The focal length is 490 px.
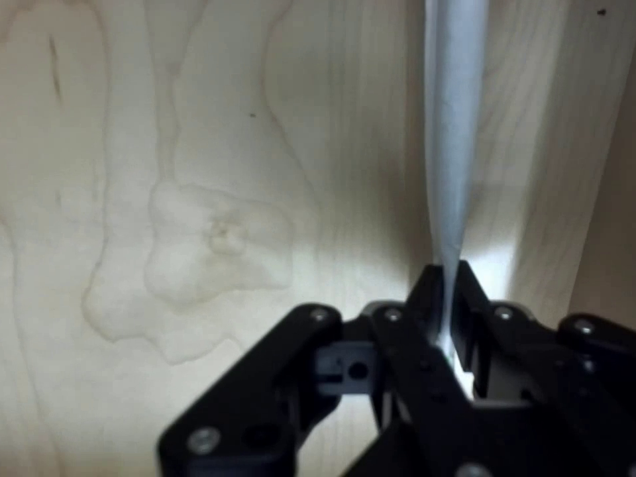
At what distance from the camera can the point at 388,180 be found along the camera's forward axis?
0.565 feet

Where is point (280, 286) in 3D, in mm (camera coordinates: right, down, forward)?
(-14, 18, 185)

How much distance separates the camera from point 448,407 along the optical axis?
84 millimetres

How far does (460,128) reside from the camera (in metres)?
0.158

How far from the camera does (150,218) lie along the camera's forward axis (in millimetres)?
180

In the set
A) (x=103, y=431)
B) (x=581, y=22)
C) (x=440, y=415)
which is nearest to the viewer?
(x=440, y=415)

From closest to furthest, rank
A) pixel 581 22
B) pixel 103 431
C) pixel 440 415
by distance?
pixel 440 415, pixel 581 22, pixel 103 431

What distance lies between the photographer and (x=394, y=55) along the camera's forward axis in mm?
158

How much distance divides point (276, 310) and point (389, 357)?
0.292ft

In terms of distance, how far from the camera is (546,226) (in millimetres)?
177

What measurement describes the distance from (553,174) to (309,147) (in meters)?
0.088

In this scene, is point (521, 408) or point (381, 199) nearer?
point (521, 408)

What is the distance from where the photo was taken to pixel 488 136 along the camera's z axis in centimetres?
16.6

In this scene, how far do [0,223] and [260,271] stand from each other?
3.62 inches

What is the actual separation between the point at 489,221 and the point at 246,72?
100 millimetres

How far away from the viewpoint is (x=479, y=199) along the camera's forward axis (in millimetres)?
174

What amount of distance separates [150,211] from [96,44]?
0.185 feet

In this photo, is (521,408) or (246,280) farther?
(246,280)

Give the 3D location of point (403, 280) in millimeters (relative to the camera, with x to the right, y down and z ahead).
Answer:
(32, 16, 182)

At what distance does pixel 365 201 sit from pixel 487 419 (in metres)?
0.101

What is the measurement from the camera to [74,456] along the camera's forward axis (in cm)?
21.1

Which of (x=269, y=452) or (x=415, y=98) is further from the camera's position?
(x=415, y=98)

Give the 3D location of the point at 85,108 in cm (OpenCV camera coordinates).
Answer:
(-7.7, -4.3, 16.7)
